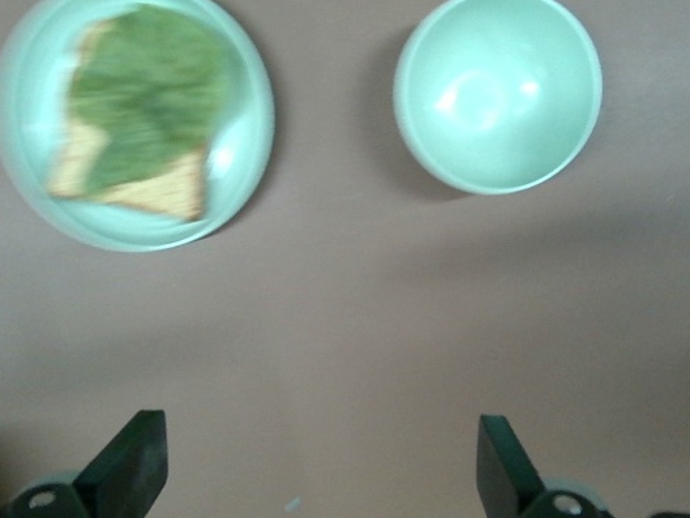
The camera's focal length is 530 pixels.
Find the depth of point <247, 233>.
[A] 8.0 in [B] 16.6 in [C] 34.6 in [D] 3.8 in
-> B
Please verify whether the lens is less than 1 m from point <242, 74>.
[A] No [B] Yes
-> B
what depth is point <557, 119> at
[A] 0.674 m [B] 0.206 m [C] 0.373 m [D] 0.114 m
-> C
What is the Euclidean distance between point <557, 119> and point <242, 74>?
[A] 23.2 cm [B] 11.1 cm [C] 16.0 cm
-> A
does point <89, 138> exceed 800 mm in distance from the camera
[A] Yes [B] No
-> B
